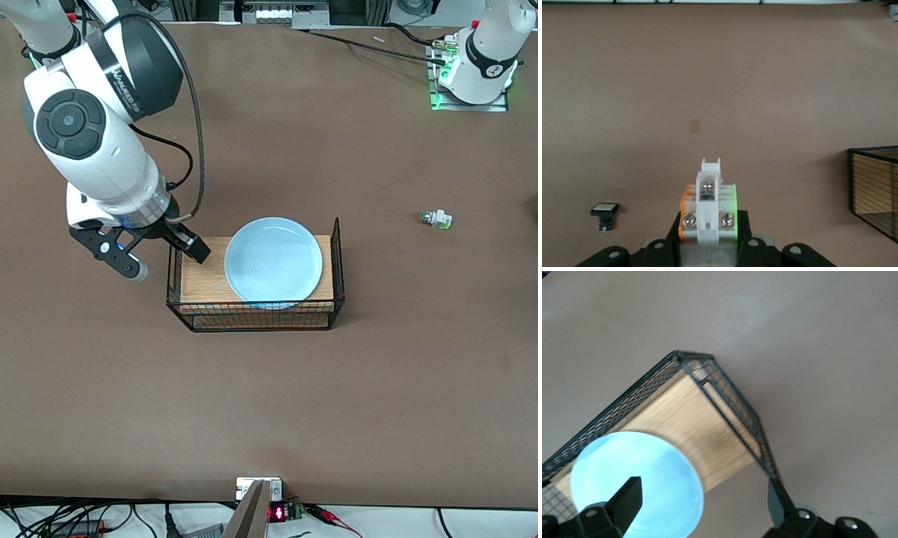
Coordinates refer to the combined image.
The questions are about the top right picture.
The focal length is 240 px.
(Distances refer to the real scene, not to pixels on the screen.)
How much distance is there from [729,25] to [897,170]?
460 millimetres

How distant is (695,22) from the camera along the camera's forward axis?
0.56 m

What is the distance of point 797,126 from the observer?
0.57m

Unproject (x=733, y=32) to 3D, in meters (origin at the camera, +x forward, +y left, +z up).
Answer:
(0.562, -0.031, 0.234)

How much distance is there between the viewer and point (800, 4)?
1.834ft

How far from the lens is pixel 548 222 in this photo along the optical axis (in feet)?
1.91

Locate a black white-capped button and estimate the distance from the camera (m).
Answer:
(605, 211), 0.551 m

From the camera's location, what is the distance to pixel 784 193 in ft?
1.91

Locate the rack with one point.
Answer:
[889,194]

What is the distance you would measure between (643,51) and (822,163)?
19.71 inches

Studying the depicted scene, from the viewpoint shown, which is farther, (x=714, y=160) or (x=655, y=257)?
(x=714, y=160)

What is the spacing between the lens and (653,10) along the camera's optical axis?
0.56 metres

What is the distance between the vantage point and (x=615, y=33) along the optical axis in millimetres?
560

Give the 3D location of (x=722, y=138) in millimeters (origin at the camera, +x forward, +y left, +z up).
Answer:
(575, -7, -12)

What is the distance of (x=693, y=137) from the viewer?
1.883 feet

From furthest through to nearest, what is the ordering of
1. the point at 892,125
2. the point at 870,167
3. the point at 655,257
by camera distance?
1. the point at 892,125
2. the point at 870,167
3. the point at 655,257

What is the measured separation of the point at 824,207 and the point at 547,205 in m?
0.67

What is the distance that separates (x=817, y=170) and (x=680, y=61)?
418 mm

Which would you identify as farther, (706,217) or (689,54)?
(689,54)
